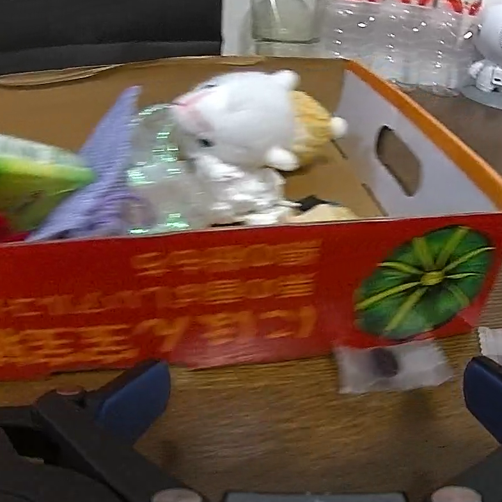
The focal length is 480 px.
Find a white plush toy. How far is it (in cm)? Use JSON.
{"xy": [236, 120], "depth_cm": 22.0}
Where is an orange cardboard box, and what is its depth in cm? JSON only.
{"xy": [410, 270], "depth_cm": 18.0}
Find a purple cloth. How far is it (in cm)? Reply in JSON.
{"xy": [91, 212], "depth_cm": 17.1}
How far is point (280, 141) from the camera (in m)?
0.232
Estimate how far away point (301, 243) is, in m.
0.158
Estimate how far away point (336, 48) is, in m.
0.517
